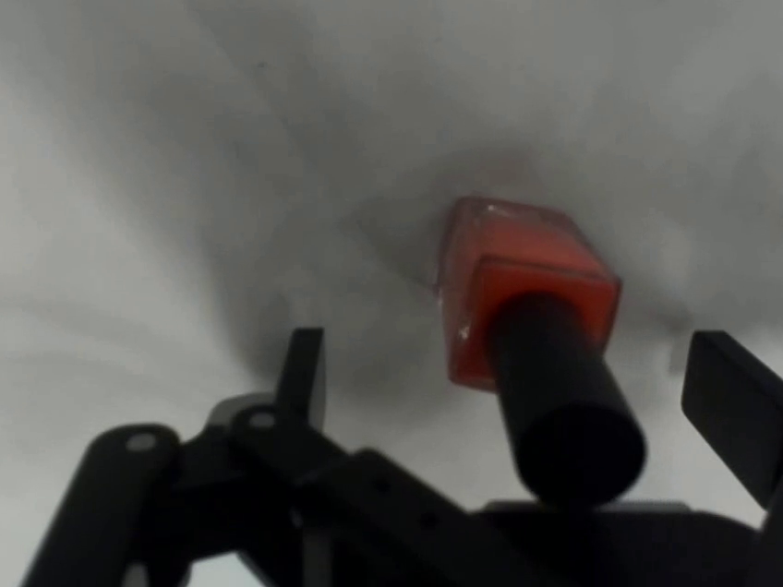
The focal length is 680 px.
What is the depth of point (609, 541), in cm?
9.0
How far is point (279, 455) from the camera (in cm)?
10.5
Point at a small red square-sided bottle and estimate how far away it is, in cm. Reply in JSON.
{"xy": [518, 251], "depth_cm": 12.4}
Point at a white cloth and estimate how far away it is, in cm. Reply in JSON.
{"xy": [149, 126], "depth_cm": 15.4}
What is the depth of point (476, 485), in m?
0.18
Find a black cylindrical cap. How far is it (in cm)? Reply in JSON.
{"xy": [575, 436], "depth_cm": 9.1}
